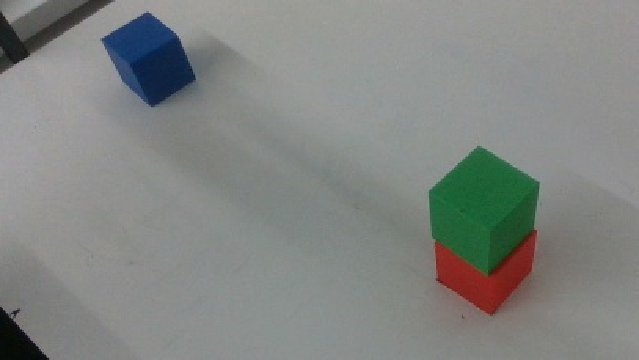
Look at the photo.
Between the green cube at (482, 198) and the blue cube at (145, 47), what's the distance? A rough figure will do. Write numbers in words.

Thirty-five centimetres

How much jaw opening does the blue cube at (145, 47) require? A rough figure will do. Write numbers in words.

Six centimetres

Could you tell me the width of the green cube at (482, 198)? A rough figure will do. Write numbers in words.

Seven centimetres

Which sits further from the lens, the green cube at (482, 198) or the blue cube at (145, 47)?

The blue cube

